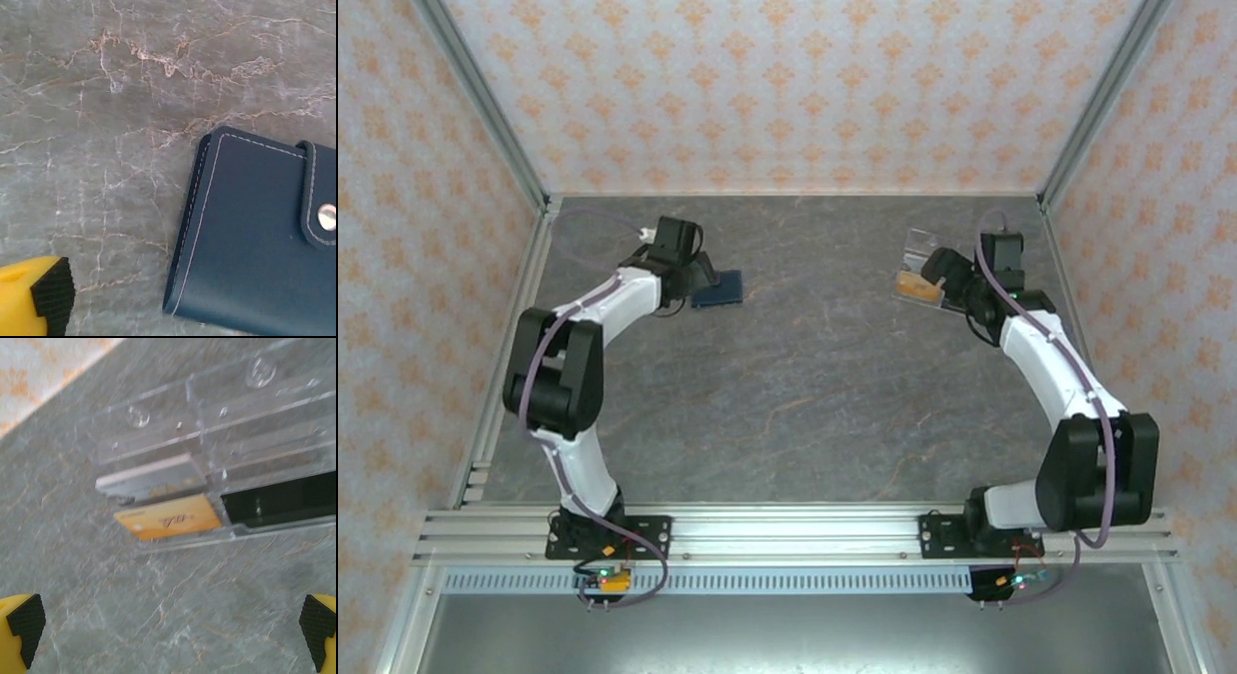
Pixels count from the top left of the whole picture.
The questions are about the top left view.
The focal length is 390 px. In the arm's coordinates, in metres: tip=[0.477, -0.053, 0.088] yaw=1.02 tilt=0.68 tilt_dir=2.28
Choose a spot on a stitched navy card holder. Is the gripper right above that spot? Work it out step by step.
Stitched navy card holder: pixel (275, 273)
Where the gripper would land: (177, 252)
Gap right in the image: about 0.039 m
Gap up in the image: about -0.009 m
Image right, in the arm's axes = (cos(yaw), sin(yaw)) = (cos(1.02), sin(1.02)) = (0.523, 0.852)
Image up, in the arm's axes = (-sin(yaw), cos(yaw)) = (-0.852, 0.523)
Move = gap right * image right + gap up * image up = 0.039 * (0.523, 0.852) + (-0.009) * (-0.852, 0.523) = (0.028, 0.029) m
Target = tip + move = (0.477, -0.053) + (0.028, 0.029) = (0.505, -0.024) m
Length of the move = sqrt(0.028^2 + 0.029^2) = 0.040 m
Lined up (within 0.02 m)? 0.040 >= 0.02, so no
